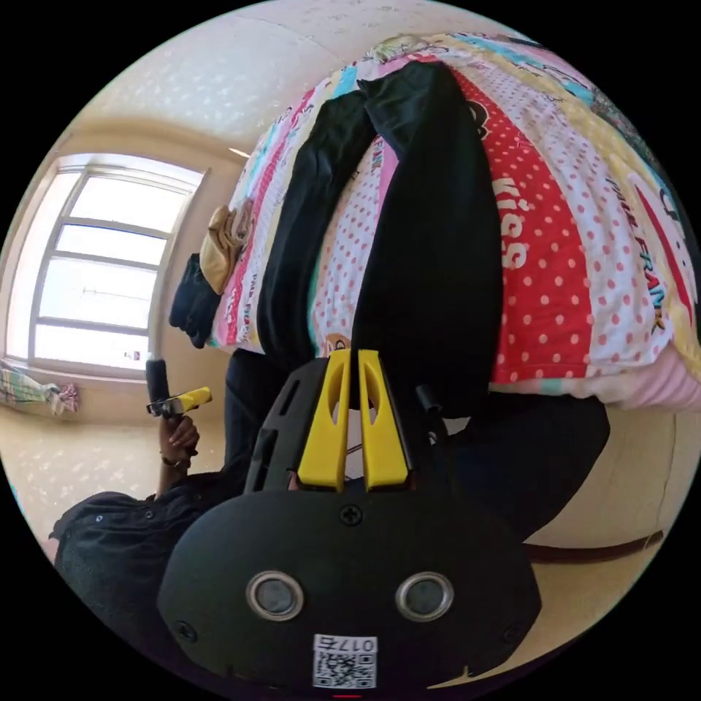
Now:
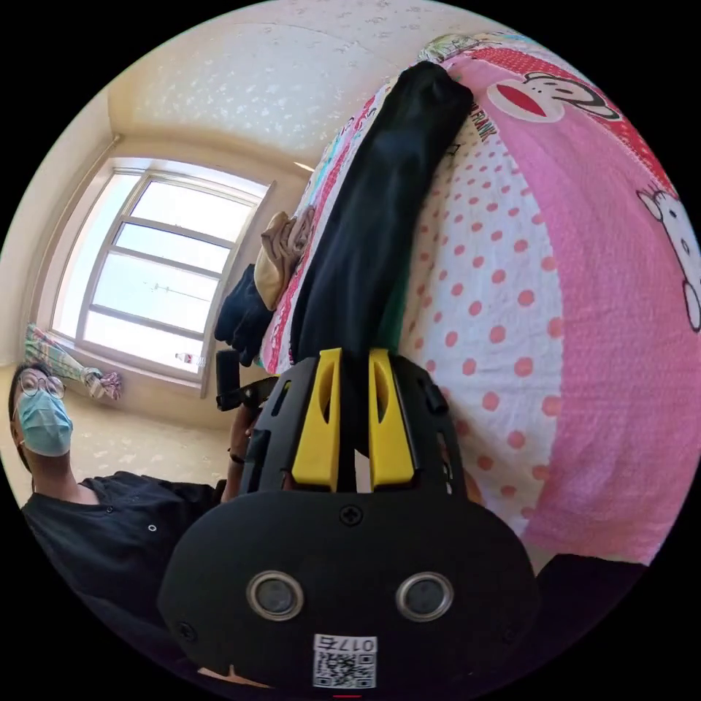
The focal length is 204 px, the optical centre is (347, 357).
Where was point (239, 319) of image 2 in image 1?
[191, 304]
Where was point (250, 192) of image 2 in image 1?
[186, 180]
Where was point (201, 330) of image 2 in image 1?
[145, 326]
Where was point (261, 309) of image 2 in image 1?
[210, 294]
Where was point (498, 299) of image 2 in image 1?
[351, 270]
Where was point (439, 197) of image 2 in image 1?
[336, 216]
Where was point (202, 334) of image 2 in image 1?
[147, 330]
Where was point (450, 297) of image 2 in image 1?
[335, 271]
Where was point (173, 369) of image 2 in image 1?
[124, 369]
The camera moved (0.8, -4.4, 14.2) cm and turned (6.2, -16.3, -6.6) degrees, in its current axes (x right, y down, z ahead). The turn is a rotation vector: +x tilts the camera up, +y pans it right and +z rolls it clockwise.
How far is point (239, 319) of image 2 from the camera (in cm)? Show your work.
Match in image 1: (191, 304)
Lens distortion: too large to triangulate
Depth by eye ≈ 63.6 cm
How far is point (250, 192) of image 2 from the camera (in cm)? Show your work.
Match in image 1: (186, 180)
Lens distortion: too large to triangulate
Depth by eye ≈ 129.3 cm
